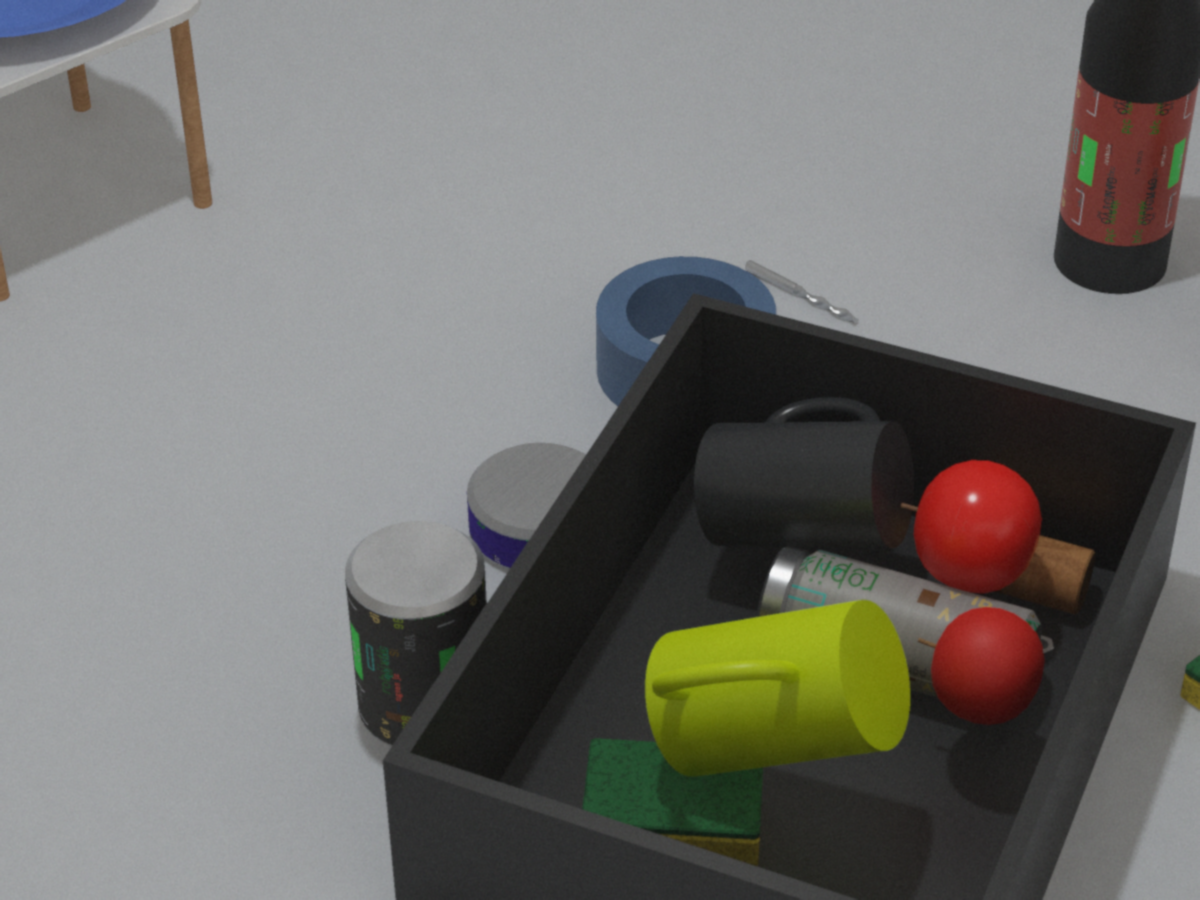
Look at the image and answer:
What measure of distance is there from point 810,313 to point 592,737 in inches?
15.92

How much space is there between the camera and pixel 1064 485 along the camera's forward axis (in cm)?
147.1

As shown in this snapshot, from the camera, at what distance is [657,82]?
74.70 inches

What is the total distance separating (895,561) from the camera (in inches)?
59.22

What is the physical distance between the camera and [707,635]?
1298mm

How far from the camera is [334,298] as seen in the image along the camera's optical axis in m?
1.703

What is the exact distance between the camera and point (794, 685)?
49.23 inches

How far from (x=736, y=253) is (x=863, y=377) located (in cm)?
27.8

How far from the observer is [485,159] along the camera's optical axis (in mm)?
1824

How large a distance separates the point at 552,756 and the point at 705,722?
0.140 metres

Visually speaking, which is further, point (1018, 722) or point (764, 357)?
point (764, 357)

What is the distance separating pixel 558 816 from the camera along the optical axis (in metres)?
1.205

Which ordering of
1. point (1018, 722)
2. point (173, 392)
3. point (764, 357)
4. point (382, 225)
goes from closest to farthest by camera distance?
point (1018, 722) < point (764, 357) < point (173, 392) < point (382, 225)

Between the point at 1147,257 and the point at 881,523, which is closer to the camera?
the point at 881,523

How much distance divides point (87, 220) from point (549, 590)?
0.568 meters

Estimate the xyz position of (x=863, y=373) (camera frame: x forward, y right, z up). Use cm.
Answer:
(148.0, 15.2, 4.4)

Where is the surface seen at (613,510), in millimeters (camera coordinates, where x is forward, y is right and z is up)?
(1441, 8, -34)
